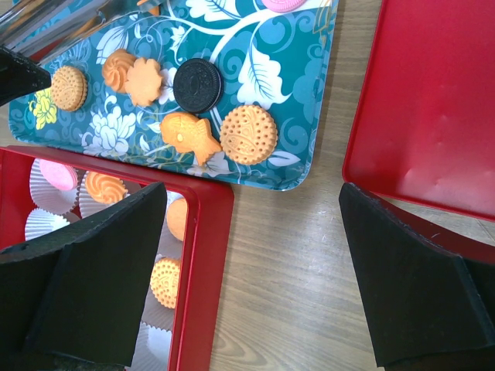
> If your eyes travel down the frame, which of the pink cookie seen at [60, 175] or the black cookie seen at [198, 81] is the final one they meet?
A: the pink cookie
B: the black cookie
A
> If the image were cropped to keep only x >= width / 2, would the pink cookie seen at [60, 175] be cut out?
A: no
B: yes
B
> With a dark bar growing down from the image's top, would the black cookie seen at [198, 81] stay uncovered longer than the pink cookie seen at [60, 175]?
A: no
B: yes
A
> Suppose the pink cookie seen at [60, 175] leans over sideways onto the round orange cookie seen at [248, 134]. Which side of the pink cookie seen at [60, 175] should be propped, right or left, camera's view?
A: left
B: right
B
